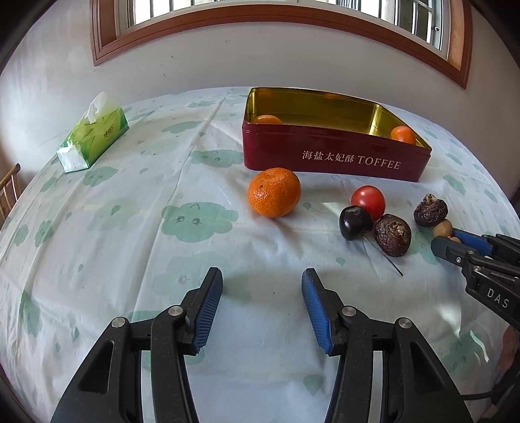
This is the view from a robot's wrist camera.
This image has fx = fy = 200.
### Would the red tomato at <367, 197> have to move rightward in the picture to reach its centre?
No.

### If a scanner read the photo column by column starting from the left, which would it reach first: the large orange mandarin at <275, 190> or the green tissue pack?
The green tissue pack.

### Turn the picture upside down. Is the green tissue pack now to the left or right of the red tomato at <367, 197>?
Right.

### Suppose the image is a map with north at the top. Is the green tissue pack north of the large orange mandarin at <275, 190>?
Yes.

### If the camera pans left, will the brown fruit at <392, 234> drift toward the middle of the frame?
No.

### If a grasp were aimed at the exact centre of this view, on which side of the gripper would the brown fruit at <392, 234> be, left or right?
Right.

